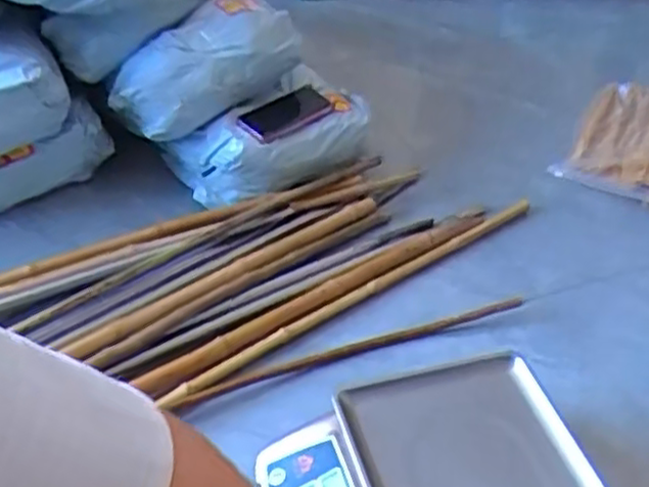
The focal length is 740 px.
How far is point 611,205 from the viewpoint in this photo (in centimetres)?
122.3

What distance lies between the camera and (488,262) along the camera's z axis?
3.804 feet

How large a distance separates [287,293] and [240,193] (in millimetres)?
213

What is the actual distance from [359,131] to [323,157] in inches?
4.46

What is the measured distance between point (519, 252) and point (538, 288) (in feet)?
0.21

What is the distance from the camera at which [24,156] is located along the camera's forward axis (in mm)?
1199

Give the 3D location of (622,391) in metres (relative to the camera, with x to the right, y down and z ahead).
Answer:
(0.406, 0.201, 1.008)

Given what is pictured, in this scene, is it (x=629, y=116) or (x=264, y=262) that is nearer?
(x=264, y=262)

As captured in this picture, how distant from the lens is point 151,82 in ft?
4.01

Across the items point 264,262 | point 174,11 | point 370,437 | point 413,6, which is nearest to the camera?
point 370,437

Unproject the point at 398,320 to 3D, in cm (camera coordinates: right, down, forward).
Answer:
(10.9, 11.4, 109.6)

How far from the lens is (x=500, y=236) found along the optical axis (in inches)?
46.44

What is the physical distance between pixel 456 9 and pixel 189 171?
1079mm

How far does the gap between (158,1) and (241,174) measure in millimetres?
324

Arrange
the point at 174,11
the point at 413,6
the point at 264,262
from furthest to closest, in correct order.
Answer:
the point at 413,6
the point at 174,11
the point at 264,262

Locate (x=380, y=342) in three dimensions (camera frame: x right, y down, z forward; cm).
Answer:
(7.8, 13.7, 103.4)

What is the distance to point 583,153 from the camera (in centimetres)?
126.4

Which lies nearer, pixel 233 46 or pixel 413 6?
pixel 233 46

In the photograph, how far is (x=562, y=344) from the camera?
3.460 feet

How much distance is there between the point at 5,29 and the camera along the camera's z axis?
114.6 cm

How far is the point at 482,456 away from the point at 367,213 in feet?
1.58

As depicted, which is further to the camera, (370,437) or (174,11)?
(174,11)

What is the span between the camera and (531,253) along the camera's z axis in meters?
1.17
